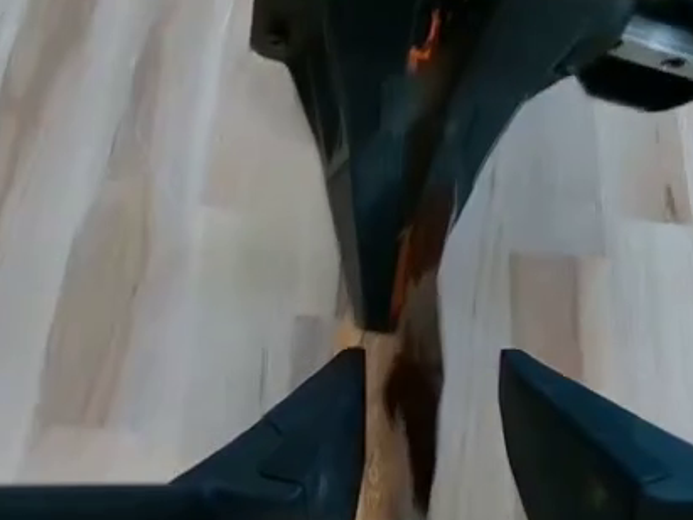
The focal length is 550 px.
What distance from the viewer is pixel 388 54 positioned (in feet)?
0.350

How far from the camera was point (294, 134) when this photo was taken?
0.801 ft

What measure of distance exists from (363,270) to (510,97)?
0.047m

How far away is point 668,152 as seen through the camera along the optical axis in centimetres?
25.2

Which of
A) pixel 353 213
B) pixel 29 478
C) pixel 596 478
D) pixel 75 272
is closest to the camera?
pixel 596 478

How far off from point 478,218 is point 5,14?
0.753 ft

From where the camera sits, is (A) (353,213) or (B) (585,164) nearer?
(A) (353,213)

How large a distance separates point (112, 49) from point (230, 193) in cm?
8.9

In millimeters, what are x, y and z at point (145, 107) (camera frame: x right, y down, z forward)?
(-87, -66, 245)

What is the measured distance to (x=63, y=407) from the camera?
202 millimetres

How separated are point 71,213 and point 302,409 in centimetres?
18.6

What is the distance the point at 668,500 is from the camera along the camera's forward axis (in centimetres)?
5.1

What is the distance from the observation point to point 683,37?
13.2 centimetres

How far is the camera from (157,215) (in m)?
0.228

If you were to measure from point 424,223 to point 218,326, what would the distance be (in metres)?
0.125

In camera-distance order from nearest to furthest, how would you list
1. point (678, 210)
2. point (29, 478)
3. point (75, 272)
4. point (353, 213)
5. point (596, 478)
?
point (596, 478), point (353, 213), point (29, 478), point (75, 272), point (678, 210)

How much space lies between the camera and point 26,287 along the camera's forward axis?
21.6 centimetres

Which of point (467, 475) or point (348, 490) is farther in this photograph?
point (467, 475)

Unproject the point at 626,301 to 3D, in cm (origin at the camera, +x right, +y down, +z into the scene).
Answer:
(12.0, 1.8, 22.6)

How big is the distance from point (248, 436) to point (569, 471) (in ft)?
0.141

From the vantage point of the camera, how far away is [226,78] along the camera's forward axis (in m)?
0.252

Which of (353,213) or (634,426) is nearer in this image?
(634,426)

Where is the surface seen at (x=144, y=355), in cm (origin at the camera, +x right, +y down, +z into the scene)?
(-7.6, 3.6, 20.9)
